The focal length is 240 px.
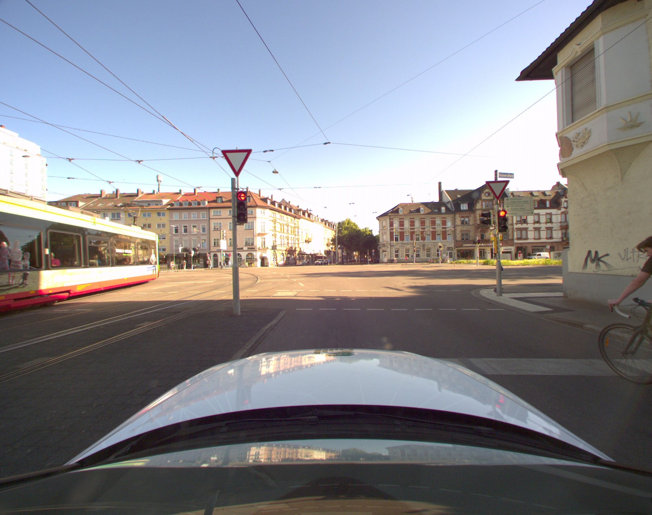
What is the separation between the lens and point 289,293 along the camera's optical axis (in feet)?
31.7

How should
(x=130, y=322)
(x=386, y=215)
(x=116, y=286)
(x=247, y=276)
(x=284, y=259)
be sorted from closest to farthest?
(x=130, y=322) < (x=116, y=286) < (x=247, y=276) < (x=386, y=215) < (x=284, y=259)

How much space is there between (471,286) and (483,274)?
746 cm

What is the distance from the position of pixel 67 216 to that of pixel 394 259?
50062mm

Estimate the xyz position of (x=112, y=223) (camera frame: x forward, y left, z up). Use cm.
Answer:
(1124, 1003, 146)

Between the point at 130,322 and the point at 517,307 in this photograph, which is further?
the point at 517,307

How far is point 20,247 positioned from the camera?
6749mm

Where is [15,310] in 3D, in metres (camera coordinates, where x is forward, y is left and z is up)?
(7.20, 9.30, -1.60)

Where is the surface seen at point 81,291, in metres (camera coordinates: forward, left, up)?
(9.17, 9.36, -1.33)

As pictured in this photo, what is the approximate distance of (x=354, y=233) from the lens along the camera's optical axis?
226 feet

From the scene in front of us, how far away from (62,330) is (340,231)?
64725mm

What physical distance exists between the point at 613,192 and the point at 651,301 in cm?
541

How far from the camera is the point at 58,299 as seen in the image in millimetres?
8082

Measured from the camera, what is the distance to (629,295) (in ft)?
9.55

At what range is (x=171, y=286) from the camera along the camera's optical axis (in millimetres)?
13464

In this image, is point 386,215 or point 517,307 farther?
point 386,215

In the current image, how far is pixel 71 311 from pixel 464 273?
828 inches

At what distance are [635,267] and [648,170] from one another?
17.3 ft

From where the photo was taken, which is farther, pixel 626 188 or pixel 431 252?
pixel 431 252

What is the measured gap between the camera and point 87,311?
7.11m

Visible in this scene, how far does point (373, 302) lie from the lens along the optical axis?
7910 millimetres

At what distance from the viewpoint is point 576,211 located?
7300 mm

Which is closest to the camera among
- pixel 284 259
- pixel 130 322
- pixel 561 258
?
pixel 130 322
